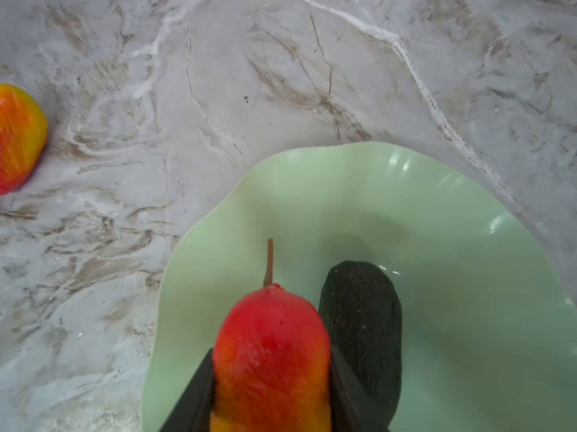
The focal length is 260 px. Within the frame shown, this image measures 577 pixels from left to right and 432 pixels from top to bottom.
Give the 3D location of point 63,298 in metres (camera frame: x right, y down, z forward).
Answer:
(-0.172, 0.059, 0.186)

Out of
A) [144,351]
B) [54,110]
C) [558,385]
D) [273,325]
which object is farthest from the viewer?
[54,110]

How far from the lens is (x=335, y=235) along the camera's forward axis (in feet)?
0.64

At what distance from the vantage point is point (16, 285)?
18.6 centimetres

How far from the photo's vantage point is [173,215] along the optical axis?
20.6cm

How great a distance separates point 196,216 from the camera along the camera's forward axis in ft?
0.68

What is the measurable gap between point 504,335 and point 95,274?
0.927ft

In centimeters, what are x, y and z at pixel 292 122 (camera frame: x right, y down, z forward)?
(0.3, -8.0, 23.3)

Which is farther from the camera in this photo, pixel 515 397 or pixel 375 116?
pixel 375 116

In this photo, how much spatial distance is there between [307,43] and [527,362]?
28.3 centimetres

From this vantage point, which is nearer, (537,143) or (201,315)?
(201,315)

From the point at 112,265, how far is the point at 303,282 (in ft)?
0.49

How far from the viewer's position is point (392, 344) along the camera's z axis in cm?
14.7

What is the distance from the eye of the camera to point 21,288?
0.19 metres

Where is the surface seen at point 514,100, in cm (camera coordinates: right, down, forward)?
(20.8, -10.1, 24.9)

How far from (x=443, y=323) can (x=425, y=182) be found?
0.09 m

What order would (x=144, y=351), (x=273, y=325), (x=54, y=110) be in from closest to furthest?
(x=273, y=325), (x=144, y=351), (x=54, y=110)

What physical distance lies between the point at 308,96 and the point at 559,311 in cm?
22.0

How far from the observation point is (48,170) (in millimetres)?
210

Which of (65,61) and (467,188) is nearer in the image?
(467,188)

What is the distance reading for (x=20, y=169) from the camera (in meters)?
0.19

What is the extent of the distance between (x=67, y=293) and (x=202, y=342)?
130 mm

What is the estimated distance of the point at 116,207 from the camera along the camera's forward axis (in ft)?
0.67
